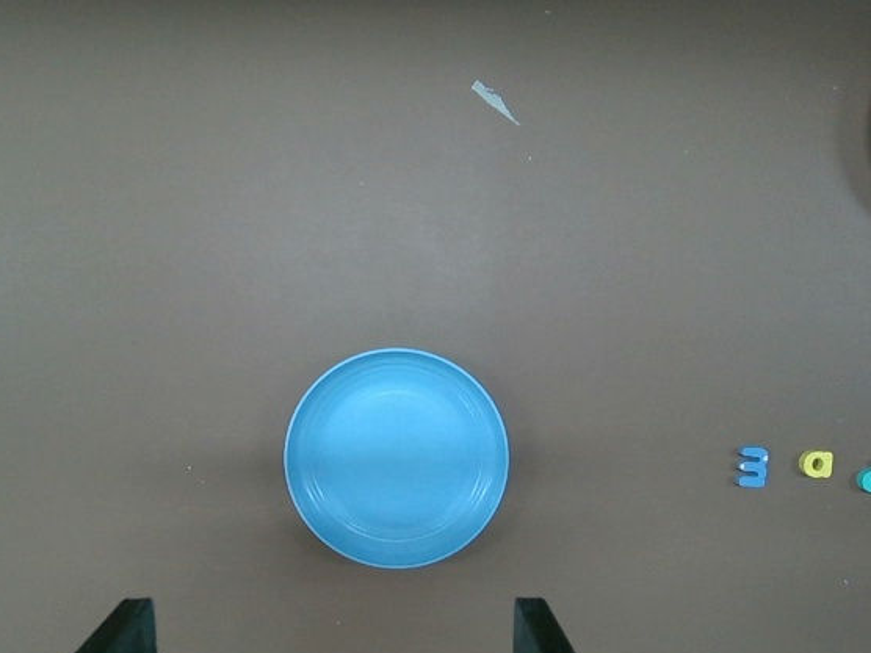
- In the direction the gripper is pointing, how far off is the blue plate, in m?
- The blue plate is 0.386 meters ahead.
